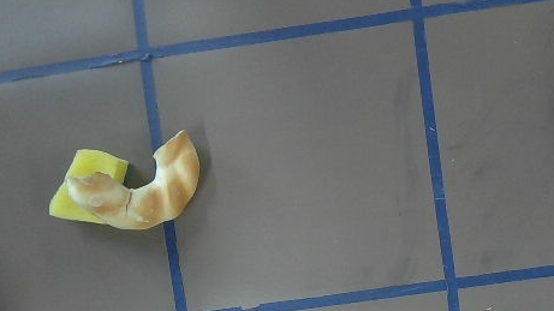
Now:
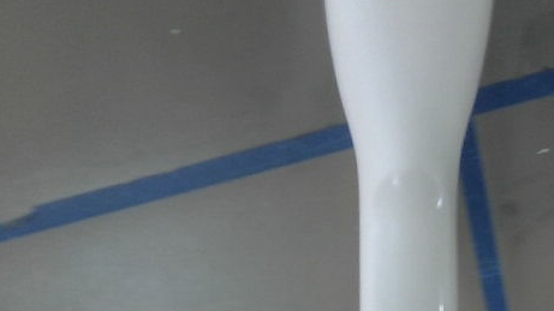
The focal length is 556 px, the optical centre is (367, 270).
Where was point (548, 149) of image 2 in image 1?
[491, 308]
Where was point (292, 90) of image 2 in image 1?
[378, 269]
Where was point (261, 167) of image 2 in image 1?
[360, 299]
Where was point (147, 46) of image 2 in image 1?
[322, 245]
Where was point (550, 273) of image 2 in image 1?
out of view
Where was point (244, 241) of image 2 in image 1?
out of view
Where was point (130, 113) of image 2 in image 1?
[309, 270]
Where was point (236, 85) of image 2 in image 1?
[355, 264]
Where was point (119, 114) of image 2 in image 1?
[305, 270]
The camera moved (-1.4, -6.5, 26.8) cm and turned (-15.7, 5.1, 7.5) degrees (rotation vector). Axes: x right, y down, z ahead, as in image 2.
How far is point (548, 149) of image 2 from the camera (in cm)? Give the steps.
Same point in image 1: (491, 308)
Lens distortion: small
With the camera's turn undone = (491, 308) rotated by (15.7, -5.1, -7.5) degrees = (436, 141)
Disparity in x = 436 − 548 = -112 px
Pixels from centre = 436 − 367 = 69 px
Depth = (focal length × move right − pixels from centre × move ahead) ÷ disparity = (556 × (-1.4) − 69 × 26.8) ÷ (-112) = (-778.4 − 1849.2) ÷ (-112) = -2627.6 ÷ (-112) = 23.5 cm
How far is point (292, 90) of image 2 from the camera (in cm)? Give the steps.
Same point in image 1: (378, 269)
Lens distortion: small
With the camera's turn undone = (378, 269) rotated by (15.7, -5.1, -7.5) degrees = (317, 115)
Disparity in x = 317 − 292 = 25 px
Pixels from centre = 317 − 367 = -50 px
Depth = (focal length × move right − pixels from centre × move ahead) ÷ disparity = (556 × (-1.4) − (-50) × 26.8) ÷ 25 = (-778.4 − (-1340)) ÷ 25 = 561.6 ÷ 25 = 22.5 cm
